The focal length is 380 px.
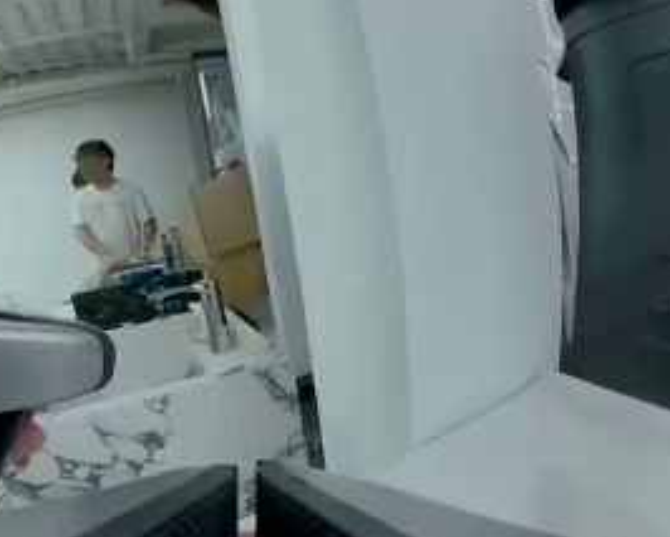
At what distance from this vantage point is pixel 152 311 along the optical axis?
1.268 m

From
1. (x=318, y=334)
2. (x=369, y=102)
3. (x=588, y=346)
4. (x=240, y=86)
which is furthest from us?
(x=240, y=86)

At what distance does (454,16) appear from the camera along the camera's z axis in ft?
1.057

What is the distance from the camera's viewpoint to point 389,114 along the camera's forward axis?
11.48 inches

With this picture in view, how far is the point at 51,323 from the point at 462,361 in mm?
335

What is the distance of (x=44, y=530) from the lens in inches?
1.95

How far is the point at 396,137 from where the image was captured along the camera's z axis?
0.296 meters

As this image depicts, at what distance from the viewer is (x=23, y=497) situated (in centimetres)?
36.0

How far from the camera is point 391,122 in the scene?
293 millimetres

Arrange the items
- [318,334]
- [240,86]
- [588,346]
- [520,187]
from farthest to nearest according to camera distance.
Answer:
1. [240,86]
2. [588,346]
3. [318,334]
4. [520,187]

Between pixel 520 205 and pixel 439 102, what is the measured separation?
13.7 cm

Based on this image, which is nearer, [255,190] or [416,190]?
[416,190]

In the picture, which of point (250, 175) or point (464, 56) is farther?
point (250, 175)

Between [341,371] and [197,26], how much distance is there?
3.328 m

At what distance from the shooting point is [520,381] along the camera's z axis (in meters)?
0.407

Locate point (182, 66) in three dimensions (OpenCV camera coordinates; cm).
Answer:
(-135.7, -192.8, 315.1)

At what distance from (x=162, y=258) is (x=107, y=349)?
1.895 m

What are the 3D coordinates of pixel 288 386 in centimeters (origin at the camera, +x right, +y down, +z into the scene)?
(-6.5, 17.6, 54.7)

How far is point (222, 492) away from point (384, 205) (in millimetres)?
255

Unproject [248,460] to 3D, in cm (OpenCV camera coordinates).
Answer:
(-12.2, 29.0, 52.5)

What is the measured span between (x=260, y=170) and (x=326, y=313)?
0.852m

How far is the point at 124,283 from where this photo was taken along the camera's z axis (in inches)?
48.44

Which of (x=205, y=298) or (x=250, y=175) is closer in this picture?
(x=205, y=298)
